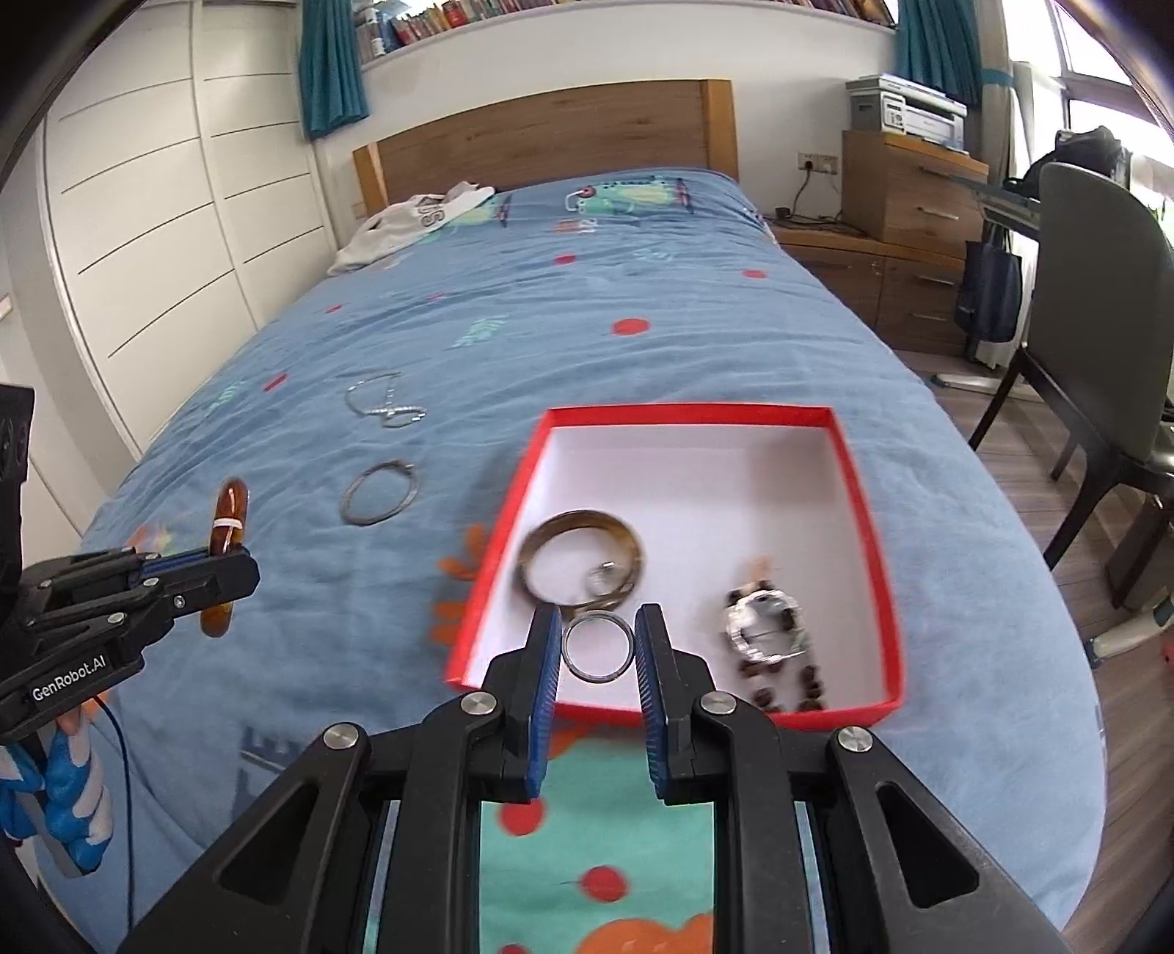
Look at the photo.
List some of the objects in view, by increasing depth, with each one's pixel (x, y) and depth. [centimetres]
1. brown bangle bracelet: [623, 536], 27.0 cm
2. wooden drawer cabinet: [855, 278], 124.8 cm
3. wooden drawer cabinet: [916, 308], 125.4 cm

